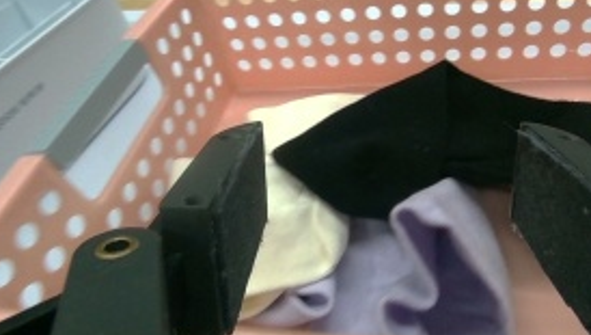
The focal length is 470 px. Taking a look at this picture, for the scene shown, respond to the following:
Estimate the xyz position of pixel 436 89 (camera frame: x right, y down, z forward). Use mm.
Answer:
(70, -39, 225)

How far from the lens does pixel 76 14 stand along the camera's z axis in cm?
29.7

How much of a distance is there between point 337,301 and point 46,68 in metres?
0.22

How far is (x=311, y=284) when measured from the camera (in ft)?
0.62

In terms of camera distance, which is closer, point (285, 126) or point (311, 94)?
point (285, 126)

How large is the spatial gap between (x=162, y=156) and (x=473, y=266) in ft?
0.55

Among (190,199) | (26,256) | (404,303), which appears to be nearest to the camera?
(190,199)

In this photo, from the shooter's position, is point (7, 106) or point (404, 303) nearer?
point (404, 303)

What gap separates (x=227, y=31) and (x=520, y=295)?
22.2 cm

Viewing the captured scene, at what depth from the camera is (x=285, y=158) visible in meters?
0.21

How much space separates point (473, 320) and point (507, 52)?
16.5 cm

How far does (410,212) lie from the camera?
0.16 metres

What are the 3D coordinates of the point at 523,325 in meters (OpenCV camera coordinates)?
(0.089, 0.062, 0.179)

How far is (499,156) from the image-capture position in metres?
0.20

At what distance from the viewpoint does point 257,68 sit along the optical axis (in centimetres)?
31.0

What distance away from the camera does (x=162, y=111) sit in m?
0.26

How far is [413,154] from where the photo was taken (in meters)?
0.21

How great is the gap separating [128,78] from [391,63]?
5.87 inches

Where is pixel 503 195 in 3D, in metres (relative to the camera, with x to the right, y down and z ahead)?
(0.099, 0.014, 0.215)

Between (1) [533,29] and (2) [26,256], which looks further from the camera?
(1) [533,29]

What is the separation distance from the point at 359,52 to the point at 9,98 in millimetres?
196

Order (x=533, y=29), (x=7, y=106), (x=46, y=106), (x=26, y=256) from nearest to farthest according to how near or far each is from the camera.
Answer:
(x=26, y=256) → (x=533, y=29) → (x=7, y=106) → (x=46, y=106)

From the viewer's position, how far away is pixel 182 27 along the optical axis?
0.901 ft
